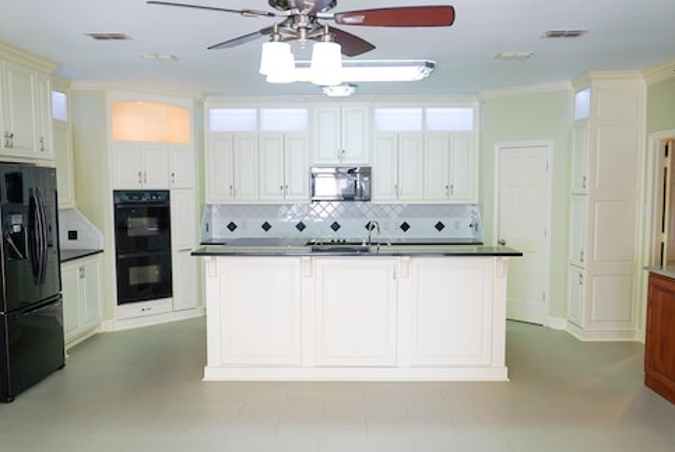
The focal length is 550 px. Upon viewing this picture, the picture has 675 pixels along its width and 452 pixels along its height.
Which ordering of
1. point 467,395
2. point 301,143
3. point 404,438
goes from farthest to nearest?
point 301,143 → point 467,395 → point 404,438

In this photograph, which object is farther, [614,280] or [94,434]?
[614,280]

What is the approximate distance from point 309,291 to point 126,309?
2655 millimetres

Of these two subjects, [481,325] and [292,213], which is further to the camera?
[292,213]

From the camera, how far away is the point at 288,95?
260 inches

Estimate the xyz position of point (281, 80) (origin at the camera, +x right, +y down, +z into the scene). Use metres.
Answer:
(-0.25, -0.64, 2.45)

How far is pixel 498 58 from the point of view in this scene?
15.5 feet

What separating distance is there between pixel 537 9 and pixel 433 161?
3.25 metres

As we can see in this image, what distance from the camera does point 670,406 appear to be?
12.4 ft

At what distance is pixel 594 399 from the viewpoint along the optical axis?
3.92 m

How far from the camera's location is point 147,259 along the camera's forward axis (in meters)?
6.09

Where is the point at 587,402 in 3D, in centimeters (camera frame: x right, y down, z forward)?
(178, 125, 387)

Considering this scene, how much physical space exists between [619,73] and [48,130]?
204 inches

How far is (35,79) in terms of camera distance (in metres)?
4.58

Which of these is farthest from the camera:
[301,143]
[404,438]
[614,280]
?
[301,143]

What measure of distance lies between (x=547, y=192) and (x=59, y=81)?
5181mm

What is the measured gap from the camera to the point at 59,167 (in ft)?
18.0

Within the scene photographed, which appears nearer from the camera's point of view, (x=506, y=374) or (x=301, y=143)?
(x=506, y=374)

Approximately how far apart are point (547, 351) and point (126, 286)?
14.3ft

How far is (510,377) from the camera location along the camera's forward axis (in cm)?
440

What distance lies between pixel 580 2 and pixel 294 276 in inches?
106

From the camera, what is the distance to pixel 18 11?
3.47 metres

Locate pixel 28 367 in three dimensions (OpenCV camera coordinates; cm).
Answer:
(-230, 105, 411)
